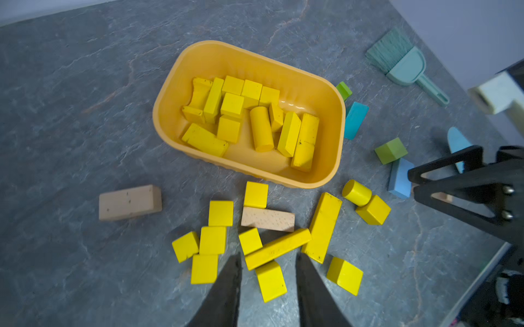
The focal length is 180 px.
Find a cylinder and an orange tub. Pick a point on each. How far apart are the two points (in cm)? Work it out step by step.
Cylinder: pixel (261, 125), depth: about 27.9 cm
Orange tub: pixel (210, 59), depth: about 28.3 cm
Gap in the image plane: about 12.4 cm
Depth gap = 28.3 - 27.9 = 0.4 cm
Distance = sqrt(gap in the image plane^2 + depth gap^2) = sqrt(12.4^2 + 0.4^2) = 12.4 cm
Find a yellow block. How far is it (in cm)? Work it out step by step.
Location: (328, 207)
Edge pixels: (311, 223), (333, 231)
Size in pixels = sqrt((333 - 311)^2 + (231 - 223)^2) = 23 px
Actual size: about 3.3 cm
Distance from the camera = focal length * actual size / size in pixels = 180 * 3.3 / 23 = 25.8 cm
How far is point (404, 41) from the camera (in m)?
0.415
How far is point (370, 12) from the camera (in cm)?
44.3
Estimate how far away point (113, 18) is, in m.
0.329
